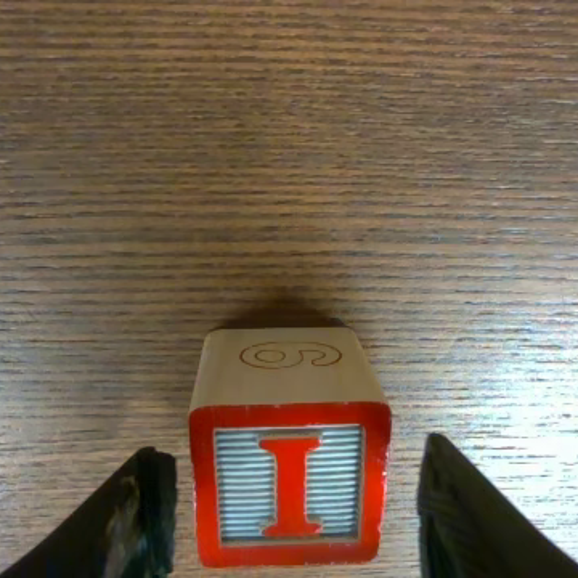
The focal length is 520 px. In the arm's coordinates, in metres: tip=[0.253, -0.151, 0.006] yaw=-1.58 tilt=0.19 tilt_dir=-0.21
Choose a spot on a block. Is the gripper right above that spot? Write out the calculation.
Block: at (289, 416)
Going straight down, the gripper lands at: (273, 474)
Offset right in the picture: about 0.002 m
Offset up in the picture: about 0.019 m
Picture right, in the arm's axes = (cos(yaw), sin(yaw)) = (cos(-1.58), sin(-1.58)) = (-0.009, -1.000)
Picture up, in the arm's axes = (-sin(yaw), cos(yaw)) = (1.000, -0.009)
Move = offset right * picture right + offset up * picture up = 0.002 * (-0.009, -1.000) + 0.019 * (1.000, -0.009) = (0.019, -0.002) m
Goal = tip + move = (0.253, -0.151) + (0.019, -0.002) = (0.272, -0.153) m
Length of the move = sqrt(0.019^2 + (-0.002)^2) = 0.019 m
Lined up (within 0.02 m)? 0.019 < 0.02, so yes
